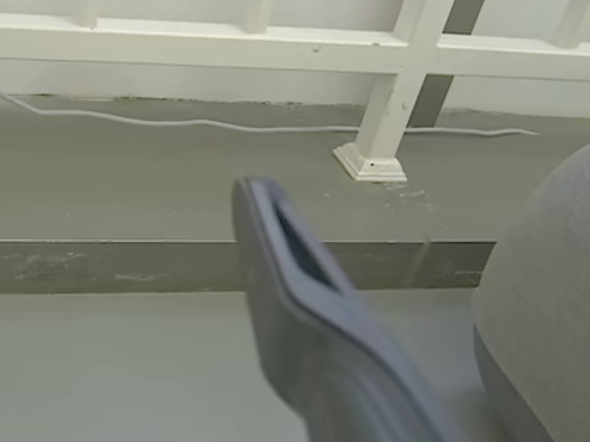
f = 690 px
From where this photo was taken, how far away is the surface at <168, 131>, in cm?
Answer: 93 cm
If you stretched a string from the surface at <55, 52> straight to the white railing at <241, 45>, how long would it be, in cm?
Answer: 21 cm
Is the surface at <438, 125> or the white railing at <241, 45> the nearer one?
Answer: the white railing at <241, 45>
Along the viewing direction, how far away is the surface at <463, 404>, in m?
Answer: 0.77 m
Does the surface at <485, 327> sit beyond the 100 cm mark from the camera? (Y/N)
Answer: N
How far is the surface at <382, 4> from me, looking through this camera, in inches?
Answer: 43 in
